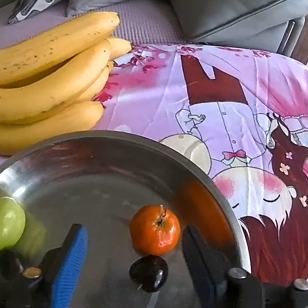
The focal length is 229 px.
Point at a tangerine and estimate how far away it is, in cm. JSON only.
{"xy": [154, 230], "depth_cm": 15.6}
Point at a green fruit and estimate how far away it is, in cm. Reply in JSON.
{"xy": [1, 224], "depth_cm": 15.7}
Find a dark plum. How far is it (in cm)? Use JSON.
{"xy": [148, 273], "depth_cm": 14.9}
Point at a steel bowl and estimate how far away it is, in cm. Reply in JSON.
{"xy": [90, 149], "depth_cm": 20.1}
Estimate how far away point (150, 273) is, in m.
0.15
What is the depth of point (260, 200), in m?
0.19
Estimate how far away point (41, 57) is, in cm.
18.6
